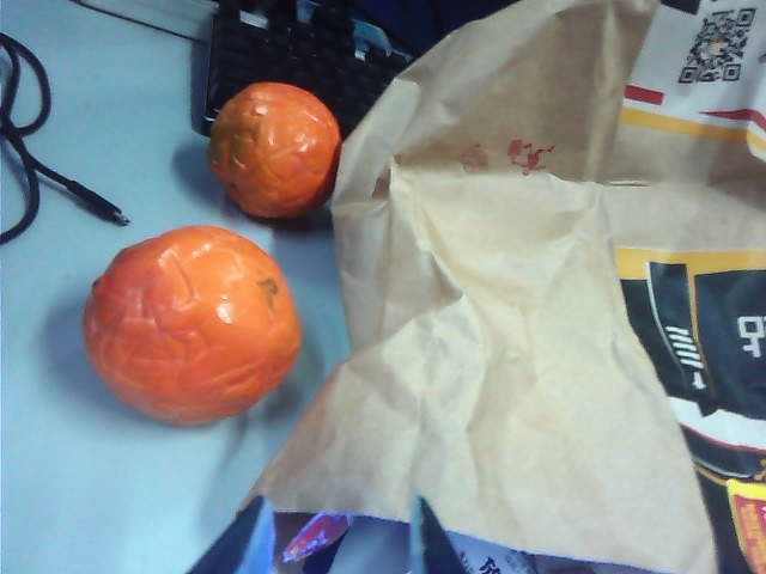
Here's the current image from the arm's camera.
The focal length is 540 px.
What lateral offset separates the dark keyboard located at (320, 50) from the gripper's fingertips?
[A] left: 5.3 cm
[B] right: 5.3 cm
[A]
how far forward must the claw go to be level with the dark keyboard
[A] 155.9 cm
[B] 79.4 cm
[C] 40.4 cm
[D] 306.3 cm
[C]
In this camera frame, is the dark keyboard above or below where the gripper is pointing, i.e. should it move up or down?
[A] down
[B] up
[B]
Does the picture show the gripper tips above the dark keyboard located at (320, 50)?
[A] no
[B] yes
[A]
